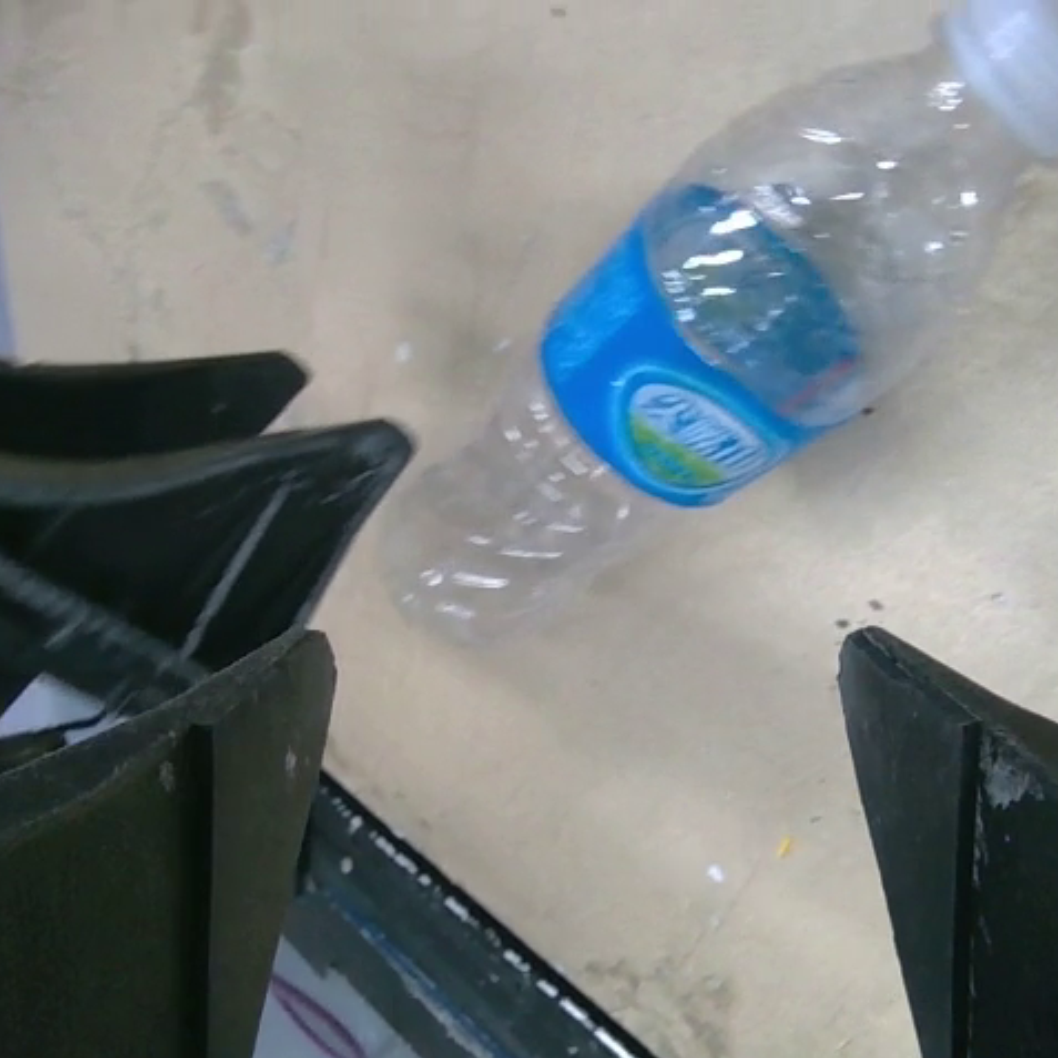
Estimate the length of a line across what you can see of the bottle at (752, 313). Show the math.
Physical size ≈ 5.9 cm
Edge pixels: (653, 202), (846, 419)
Apparent size = √((846 − 653)² + (419 − 202)²) = 290 px
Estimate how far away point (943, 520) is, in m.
0.228
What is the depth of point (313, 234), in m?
0.370
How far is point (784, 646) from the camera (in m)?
0.269
